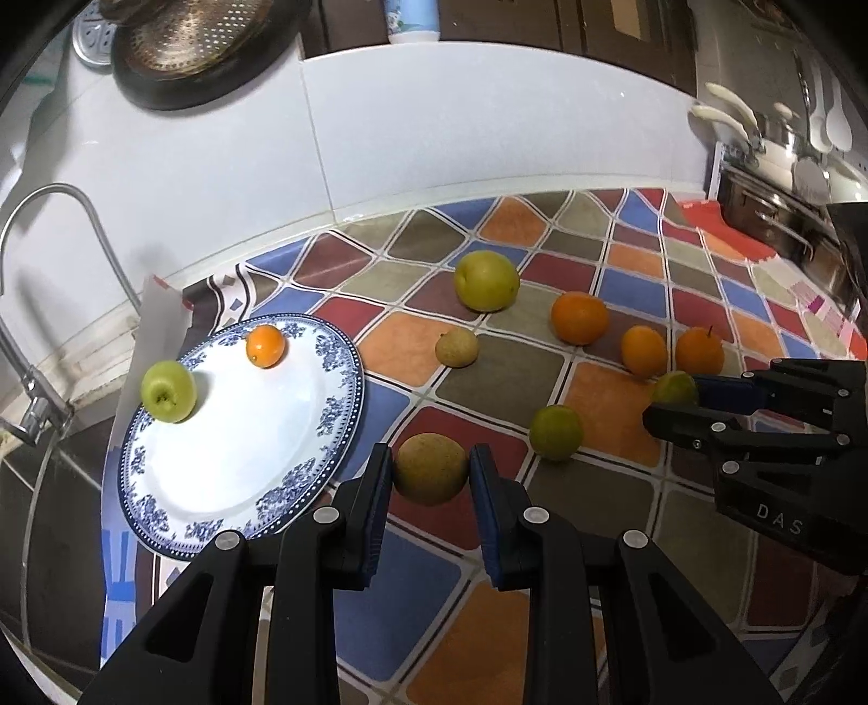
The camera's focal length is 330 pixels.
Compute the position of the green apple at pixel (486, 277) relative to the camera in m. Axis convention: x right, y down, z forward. (0.042, -0.067, 0.236)
